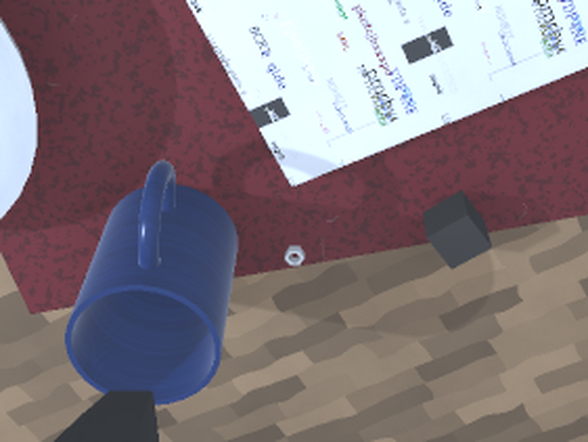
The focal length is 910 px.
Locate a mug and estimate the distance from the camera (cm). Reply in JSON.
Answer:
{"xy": [147, 321], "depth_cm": 50.2}

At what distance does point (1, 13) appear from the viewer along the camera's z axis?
0.442 metres

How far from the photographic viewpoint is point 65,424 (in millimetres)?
593

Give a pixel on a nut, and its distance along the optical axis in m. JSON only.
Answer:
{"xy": [294, 260], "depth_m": 0.512}

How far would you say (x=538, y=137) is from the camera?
46.8cm

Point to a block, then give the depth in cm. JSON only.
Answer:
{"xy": [457, 229], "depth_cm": 47.1}

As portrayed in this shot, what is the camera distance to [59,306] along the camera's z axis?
539 millimetres

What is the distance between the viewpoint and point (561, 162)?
47.6 cm

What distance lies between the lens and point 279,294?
1.742ft

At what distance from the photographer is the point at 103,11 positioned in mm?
439

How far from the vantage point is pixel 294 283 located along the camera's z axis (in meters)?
0.527
